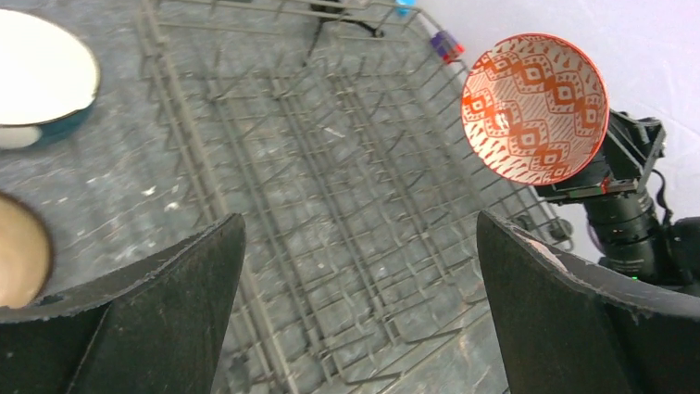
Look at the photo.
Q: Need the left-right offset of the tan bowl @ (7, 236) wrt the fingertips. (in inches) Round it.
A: 9 in left.
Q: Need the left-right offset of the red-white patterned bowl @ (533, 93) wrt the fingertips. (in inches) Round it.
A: 6 in right.
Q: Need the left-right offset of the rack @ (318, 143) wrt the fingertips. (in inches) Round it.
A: 2 in left.
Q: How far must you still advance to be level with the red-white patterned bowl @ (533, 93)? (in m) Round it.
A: ~0.18 m.
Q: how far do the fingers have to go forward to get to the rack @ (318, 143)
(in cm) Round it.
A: ~27 cm.
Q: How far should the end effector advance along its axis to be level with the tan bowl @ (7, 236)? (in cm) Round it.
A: ~6 cm.
